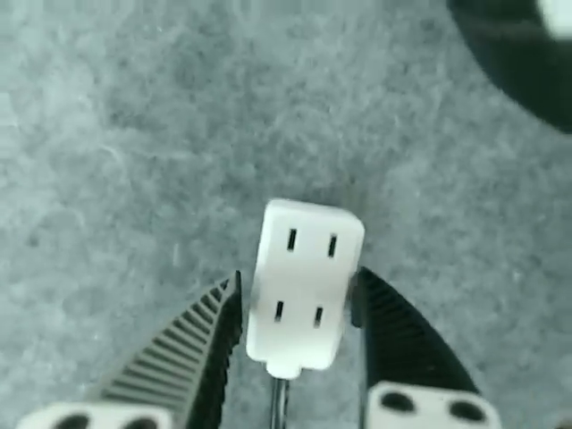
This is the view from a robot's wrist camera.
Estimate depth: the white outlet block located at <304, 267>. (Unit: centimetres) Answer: The depth is 11.2 cm.
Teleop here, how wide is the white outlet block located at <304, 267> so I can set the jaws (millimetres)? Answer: It measures about 26 mm.
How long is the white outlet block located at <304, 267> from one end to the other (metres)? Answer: About 0.052 m.
